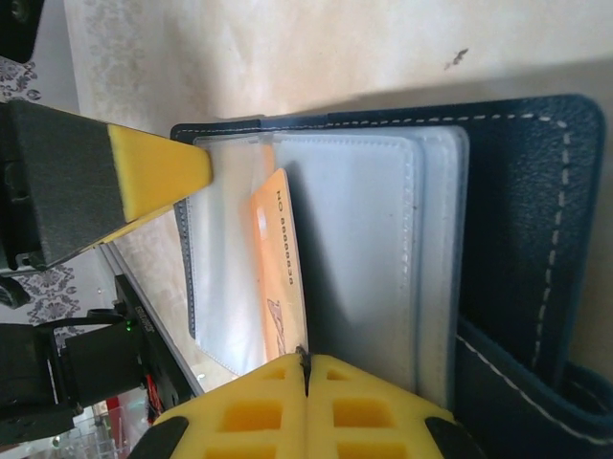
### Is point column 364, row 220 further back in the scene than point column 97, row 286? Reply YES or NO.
NO.

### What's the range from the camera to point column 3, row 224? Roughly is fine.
About 5 inches.

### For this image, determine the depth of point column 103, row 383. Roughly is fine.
About 12 inches.

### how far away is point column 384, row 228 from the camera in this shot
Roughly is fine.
About 3 inches.

